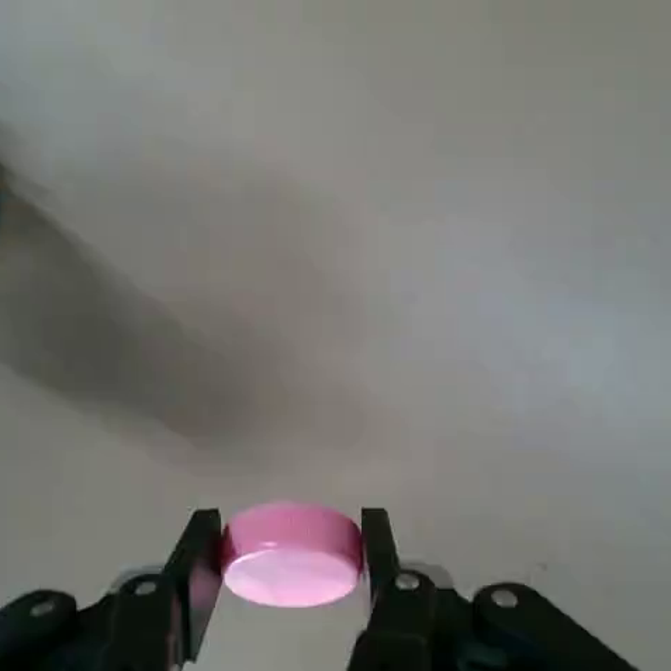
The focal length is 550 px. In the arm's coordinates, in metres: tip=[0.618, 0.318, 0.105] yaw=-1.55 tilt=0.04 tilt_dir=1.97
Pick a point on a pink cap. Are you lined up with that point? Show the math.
Pink cap: at (293, 553)
Spot straight below the gripper: (294, 530)
Gap right in the image ≈ 0.002 m
Gap up in the image ≈ 0.003 m
Image right, in the arm's axes = (cos(yaw), sin(yaw)) = (cos(-1.55), sin(-1.55)) = (0.021, -1.000)
Image up, in the arm's axes = (-sin(yaw), cos(yaw)) = (1.000, 0.021)
Move = gap right × image right + gap up × image up = 0.002 × (0.021, -1.000) + 0.003 × (1.000, 0.021) = (0.003, -0.002) m
Target = tip + move = (0.618, 0.318) + (0.003, -0.002) = (0.621, 0.316) m
Distance to move = √(0.003² + (-0.002)²) = 0.004 m
Lined up (within 0.02 m)? 0.004 < 0.02, so yes
